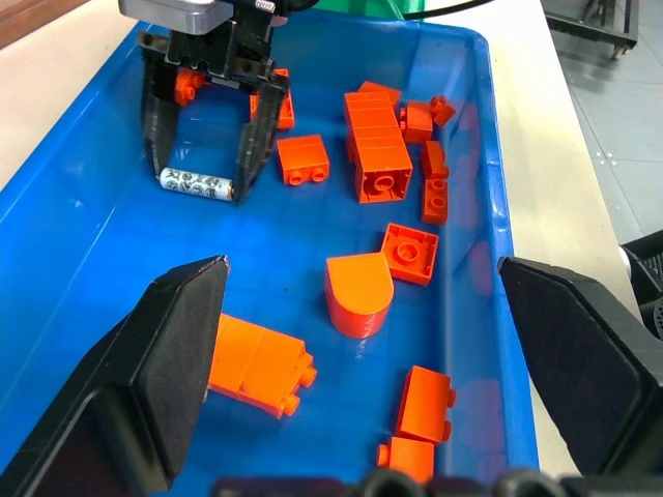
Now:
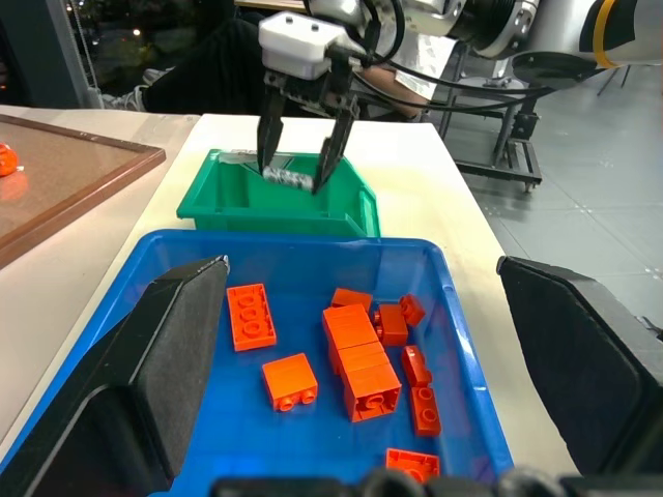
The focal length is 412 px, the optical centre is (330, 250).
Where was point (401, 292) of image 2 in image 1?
[434, 92]
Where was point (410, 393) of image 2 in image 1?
[423, 186]
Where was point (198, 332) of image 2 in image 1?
on the gripper
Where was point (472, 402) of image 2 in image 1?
[483, 181]
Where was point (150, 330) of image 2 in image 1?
on the gripper
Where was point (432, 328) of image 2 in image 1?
[459, 127]
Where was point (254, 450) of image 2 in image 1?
[260, 213]
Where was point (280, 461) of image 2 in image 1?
[284, 224]
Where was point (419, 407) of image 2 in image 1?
[429, 195]
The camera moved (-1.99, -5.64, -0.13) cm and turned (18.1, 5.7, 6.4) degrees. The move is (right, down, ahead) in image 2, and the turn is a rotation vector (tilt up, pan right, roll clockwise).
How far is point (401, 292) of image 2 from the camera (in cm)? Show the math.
In image 1: (434, 92)
Lens distortion: small
Corrected for the turn = (434, 92) rotated by (-18.1, -5.7, -6.4) degrees = (376, 223)
Parallax in y = 223 - 292 = -69 px
Pixels from centre = 223 - 250 = -27 px
Depth = (focal length * move down - pixels from centre * move ahead) / parallax = (412 * (-5.64) - (-27) * (-0.13)) / (-69) = (-2323.68 - 3.51) / (-69) = -2327.19 / (-69) = 33.7 cm
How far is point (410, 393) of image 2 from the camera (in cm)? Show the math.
In image 1: (423, 186)
Lens distortion: small
Corrected for the turn = (423, 186) rotated by (-18.1, -5.7, -6.4) degrees = (380, 309)
Parallax in y = 309 - 393 = -84 px
Pixels from centre = 309 - 250 = 59 px
Depth = (focal length * move down - pixels from centre * move ahead) / parallax = (412 * (-5.64) - 59 * (-0.13)) / (-84) = (-2323.68 - (-7.67)) / (-84) = -2316.01 / (-84) = 27.6 cm
